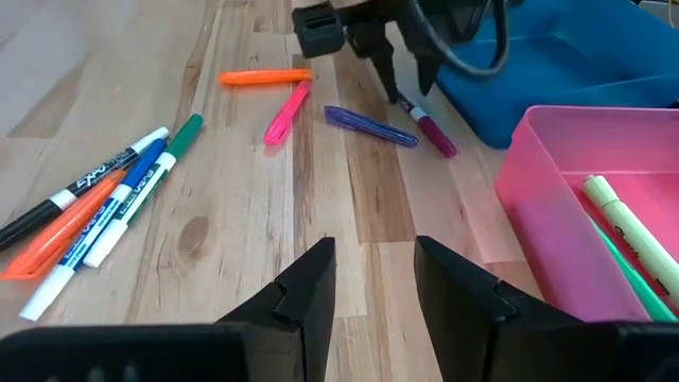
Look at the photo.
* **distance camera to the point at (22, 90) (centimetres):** 29
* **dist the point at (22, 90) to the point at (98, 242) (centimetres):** 19
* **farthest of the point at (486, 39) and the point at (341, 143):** point at (486, 39)
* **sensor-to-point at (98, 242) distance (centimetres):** 21
